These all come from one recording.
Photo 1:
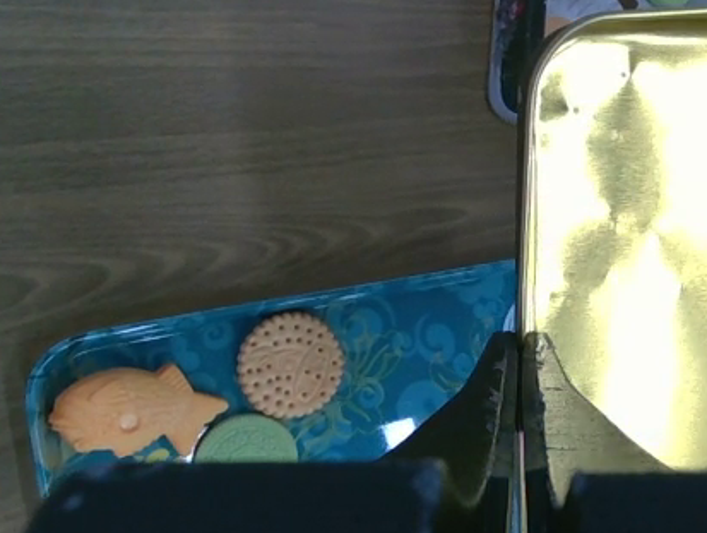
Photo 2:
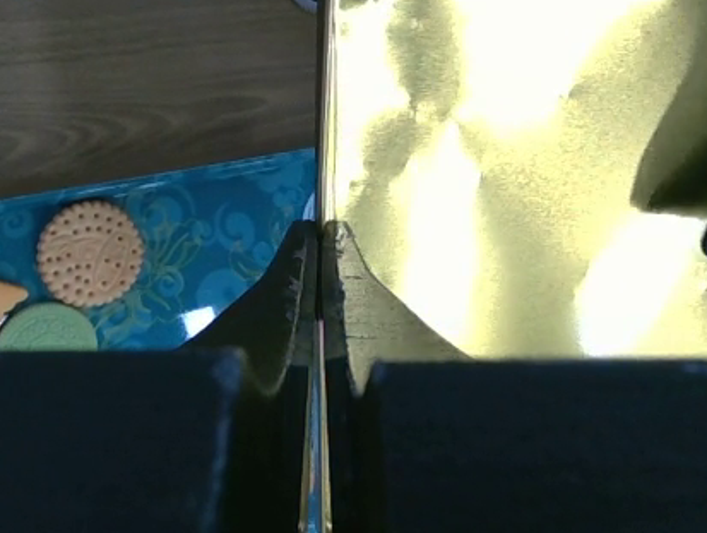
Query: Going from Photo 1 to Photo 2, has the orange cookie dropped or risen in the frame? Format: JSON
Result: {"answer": "risen"}
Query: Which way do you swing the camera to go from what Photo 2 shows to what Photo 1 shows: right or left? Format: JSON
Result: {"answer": "left"}
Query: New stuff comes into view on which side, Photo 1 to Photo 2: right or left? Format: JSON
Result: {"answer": "right"}
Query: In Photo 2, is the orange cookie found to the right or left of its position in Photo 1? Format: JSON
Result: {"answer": "left"}
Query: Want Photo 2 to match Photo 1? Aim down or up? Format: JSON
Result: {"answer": "up"}
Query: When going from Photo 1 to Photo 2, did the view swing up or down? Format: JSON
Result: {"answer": "down"}
